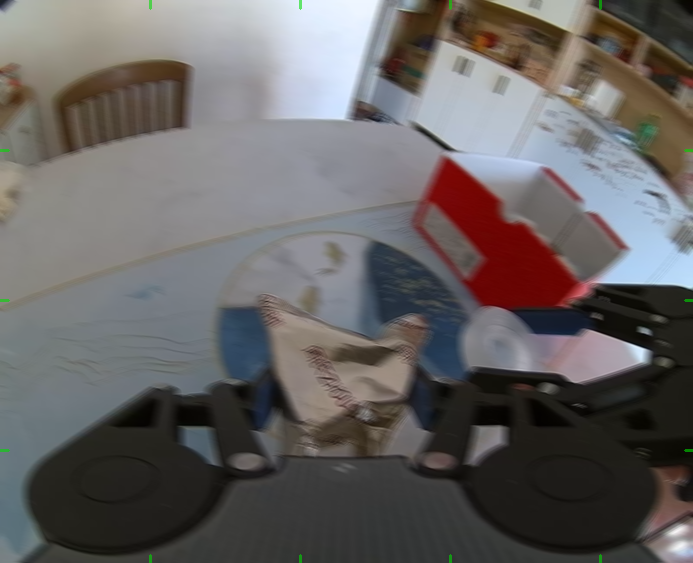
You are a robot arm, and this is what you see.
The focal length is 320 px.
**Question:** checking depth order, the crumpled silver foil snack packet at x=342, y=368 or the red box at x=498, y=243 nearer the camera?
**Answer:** crumpled silver foil snack packet

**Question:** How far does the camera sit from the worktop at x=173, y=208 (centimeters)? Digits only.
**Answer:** 32.8

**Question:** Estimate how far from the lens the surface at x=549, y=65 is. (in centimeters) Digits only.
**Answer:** 142.7

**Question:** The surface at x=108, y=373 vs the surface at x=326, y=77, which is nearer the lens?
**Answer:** surface at x=108, y=373

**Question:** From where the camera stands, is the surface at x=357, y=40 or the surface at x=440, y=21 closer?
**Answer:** surface at x=357, y=40

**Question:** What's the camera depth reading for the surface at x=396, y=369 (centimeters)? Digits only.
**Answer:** 12.1

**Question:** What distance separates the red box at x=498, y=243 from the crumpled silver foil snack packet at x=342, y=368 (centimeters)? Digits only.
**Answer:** 25.5

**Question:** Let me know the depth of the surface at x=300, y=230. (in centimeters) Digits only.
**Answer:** 35.2

